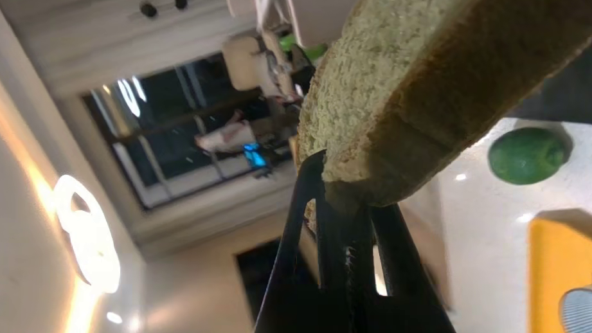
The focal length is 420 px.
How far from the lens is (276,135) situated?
15.957 feet

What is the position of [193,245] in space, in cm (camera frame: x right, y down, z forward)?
(-129.3, 99.3, 517.5)

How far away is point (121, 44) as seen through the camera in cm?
413.5

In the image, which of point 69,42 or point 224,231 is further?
point 224,231

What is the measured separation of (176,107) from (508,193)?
4624 mm

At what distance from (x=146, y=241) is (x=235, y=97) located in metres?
2.088

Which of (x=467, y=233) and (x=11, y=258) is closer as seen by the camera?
(x=467, y=233)

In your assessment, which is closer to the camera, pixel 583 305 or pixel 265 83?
pixel 583 305

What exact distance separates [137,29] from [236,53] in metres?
0.981

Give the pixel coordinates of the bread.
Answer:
(400, 83)

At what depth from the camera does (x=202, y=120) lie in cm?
491.7

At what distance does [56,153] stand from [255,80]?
2147 millimetres

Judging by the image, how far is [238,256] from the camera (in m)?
4.698

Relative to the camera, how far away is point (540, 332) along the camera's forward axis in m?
0.585

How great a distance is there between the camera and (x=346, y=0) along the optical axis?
6.438ft

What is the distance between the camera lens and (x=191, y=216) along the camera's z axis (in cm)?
509.5

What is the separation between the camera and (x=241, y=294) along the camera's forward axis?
4165mm

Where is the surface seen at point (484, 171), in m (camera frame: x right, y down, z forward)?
(0.273, 0.007, 0.597)
